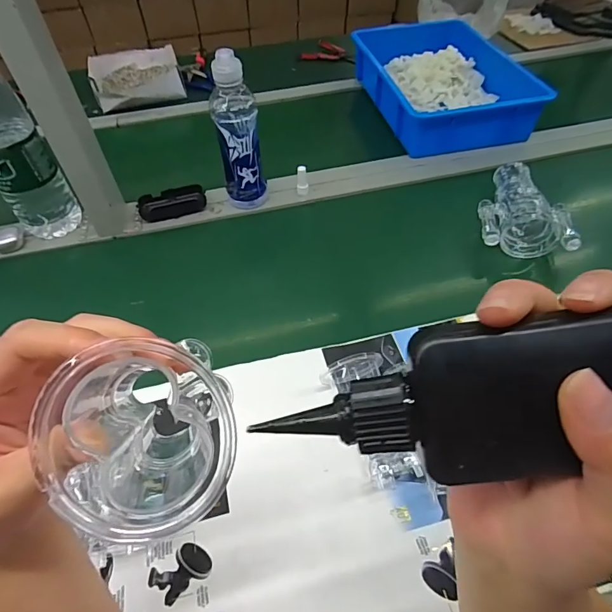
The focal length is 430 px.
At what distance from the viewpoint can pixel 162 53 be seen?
3.499 ft

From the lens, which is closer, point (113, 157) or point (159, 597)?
point (159, 597)

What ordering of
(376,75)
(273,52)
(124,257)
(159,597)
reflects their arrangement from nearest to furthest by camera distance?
(159,597), (124,257), (376,75), (273,52)

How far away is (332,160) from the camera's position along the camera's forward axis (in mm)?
1076

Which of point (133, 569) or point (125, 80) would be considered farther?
point (125, 80)

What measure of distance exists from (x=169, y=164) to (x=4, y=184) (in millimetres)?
458

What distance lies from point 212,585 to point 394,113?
0.805 m

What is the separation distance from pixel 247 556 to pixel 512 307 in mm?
370

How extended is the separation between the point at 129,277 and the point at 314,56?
79.7 cm

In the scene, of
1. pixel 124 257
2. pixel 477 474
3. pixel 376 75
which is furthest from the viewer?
pixel 376 75

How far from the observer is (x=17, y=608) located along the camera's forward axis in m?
0.224

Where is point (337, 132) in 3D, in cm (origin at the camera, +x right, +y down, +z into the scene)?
(7.7, -42.6, 104.7)

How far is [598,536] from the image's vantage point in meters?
0.133

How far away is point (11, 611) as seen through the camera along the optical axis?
0.732 feet

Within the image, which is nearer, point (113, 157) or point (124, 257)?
point (124, 257)

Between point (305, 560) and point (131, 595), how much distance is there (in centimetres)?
15.5

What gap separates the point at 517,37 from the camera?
1199 mm

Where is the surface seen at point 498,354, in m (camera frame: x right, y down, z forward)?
(0.060, 0.015, 0.133)

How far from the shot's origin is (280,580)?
38.0cm

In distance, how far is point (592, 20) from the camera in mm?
1151

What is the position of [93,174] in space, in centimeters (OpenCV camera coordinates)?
(-30.6, -19.0, 61.6)

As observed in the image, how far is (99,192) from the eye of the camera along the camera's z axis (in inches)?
25.12

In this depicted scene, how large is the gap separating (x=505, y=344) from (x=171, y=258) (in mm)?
692
